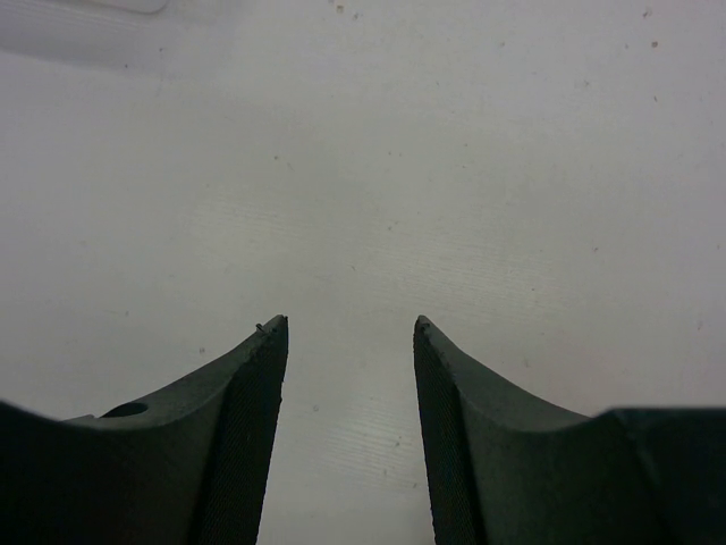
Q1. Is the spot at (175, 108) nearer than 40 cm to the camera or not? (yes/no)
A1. Yes.

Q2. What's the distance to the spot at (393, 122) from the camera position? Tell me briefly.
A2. About 34.3 cm from the camera.

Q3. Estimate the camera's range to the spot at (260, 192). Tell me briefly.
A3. Close to 33.2 cm.

